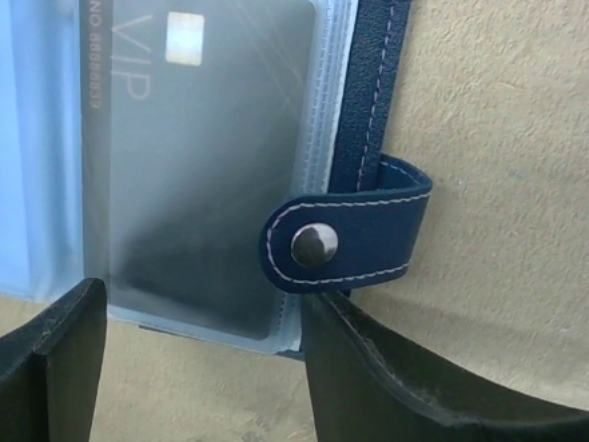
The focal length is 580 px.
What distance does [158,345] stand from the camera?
175mm

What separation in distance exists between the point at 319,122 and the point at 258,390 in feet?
0.29

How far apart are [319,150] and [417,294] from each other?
47 mm

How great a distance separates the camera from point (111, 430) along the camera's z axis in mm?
194

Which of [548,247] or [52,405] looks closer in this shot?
[52,405]

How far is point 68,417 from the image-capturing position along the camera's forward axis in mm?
103

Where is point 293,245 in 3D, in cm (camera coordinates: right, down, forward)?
(-0.1, 0.5, 11.2)

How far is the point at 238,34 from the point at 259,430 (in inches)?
4.70

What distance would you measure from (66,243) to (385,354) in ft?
0.32

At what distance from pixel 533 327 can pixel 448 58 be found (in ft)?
0.23

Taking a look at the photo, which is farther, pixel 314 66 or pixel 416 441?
pixel 314 66

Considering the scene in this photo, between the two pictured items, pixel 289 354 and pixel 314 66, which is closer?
pixel 314 66

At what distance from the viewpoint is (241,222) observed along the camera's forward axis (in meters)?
0.14

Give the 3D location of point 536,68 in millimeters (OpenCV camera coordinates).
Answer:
(49, -31, 128)

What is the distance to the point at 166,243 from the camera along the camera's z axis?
5.77 inches

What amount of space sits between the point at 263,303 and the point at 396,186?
44 mm

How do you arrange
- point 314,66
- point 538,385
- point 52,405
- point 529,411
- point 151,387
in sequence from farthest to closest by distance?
point 151,387 > point 538,385 > point 314,66 > point 52,405 > point 529,411

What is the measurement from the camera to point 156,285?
0.15 meters

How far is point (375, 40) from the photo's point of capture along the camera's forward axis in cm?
12.4

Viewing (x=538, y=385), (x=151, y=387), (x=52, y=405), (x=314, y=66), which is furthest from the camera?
(x=151, y=387)

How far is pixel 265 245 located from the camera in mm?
111

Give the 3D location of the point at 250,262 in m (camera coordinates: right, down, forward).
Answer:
(-0.011, 0.010, 0.145)

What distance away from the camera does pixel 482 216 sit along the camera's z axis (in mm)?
141
